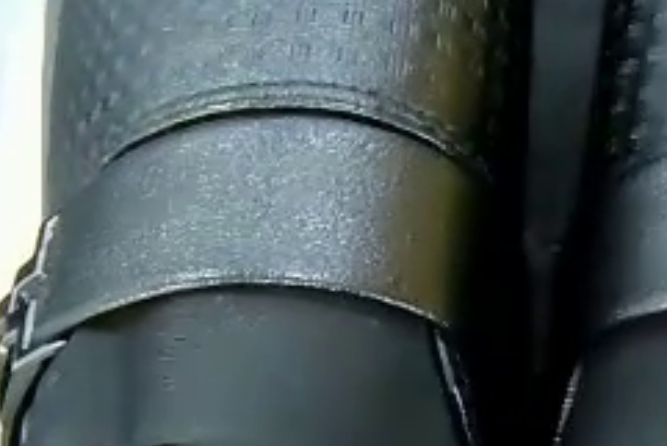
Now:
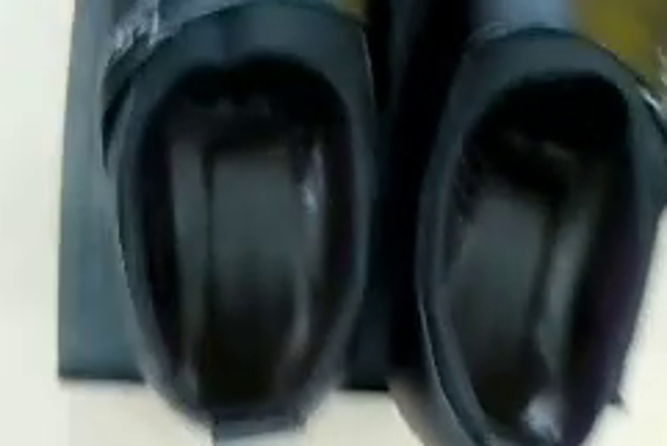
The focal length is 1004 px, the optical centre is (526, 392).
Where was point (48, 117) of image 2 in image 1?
hidden
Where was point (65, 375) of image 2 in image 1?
out of view
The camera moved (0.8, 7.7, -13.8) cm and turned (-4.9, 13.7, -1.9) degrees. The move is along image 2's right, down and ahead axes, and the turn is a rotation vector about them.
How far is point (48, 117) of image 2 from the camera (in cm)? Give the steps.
Match in image 1: hidden, so can't triangulate
Depth ≈ 37.9 cm
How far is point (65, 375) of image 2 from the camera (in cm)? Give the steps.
Match in image 1: out of view, so can't triangulate
Depth ≈ 33.2 cm
